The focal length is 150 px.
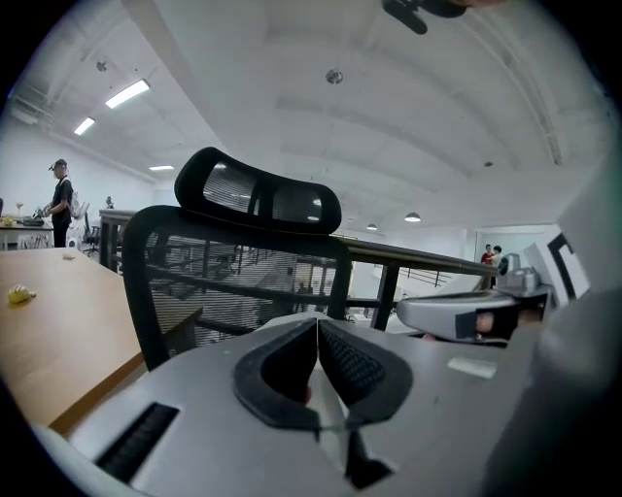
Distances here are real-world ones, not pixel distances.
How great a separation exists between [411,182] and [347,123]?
9.744ft

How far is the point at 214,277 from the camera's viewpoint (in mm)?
245

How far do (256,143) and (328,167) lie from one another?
2570mm

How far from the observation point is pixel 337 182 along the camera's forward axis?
5.054 m

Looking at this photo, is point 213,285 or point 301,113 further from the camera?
point 301,113

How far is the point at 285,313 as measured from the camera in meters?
0.332

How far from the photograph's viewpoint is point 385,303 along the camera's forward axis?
0.551 meters

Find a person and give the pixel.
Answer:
(61, 199)

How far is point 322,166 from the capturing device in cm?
429.7

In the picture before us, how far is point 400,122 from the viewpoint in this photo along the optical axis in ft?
7.102

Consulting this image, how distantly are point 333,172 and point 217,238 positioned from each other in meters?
4.987

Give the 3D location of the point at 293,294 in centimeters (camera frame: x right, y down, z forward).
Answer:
(-4.7, 11.6, 34.7)

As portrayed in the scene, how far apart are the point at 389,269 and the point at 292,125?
3807 millimetres

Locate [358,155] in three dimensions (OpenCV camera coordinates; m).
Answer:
(1.257, -2.520, 3.552)

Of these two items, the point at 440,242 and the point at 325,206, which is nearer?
the point at 325,206

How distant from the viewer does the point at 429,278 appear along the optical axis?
4.515 metres

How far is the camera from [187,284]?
0.213m
